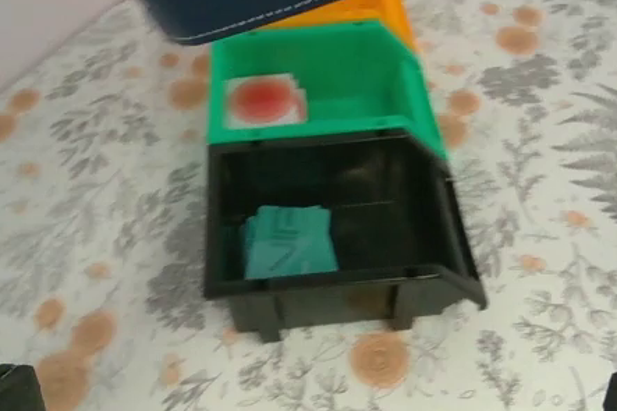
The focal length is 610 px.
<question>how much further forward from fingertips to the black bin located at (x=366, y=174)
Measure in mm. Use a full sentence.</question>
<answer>For the fingertips to be even with the black bin located at (x=366, y=174), the arm must advance 349 mm.</answer>
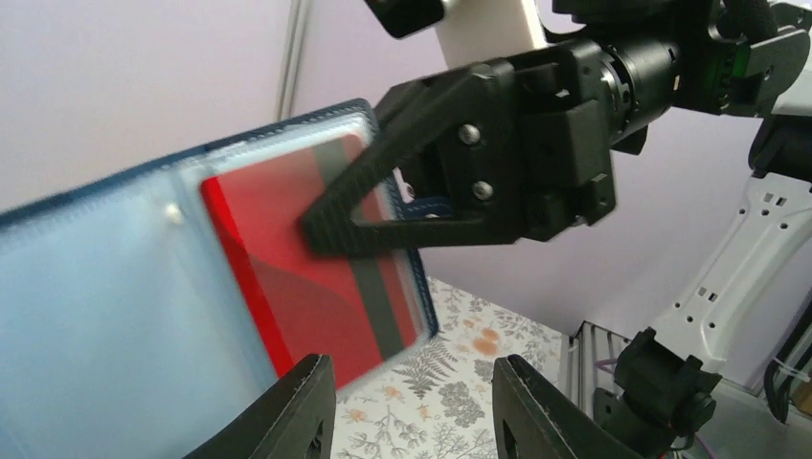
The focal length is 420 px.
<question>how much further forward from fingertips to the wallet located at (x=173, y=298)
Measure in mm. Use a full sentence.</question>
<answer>For the fingertips to be even with the wallet located at (x=173, y=298), the arm must advance 27 mm.</answer>
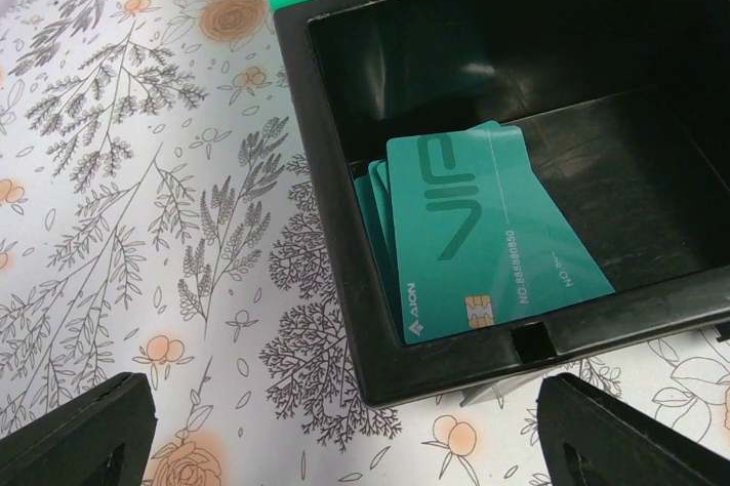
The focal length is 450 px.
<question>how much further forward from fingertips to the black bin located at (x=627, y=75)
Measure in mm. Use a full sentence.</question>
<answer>For the fingertips to be even with the black bin located at (x=627, y=75), the arm must advance 131 mm.</answer>
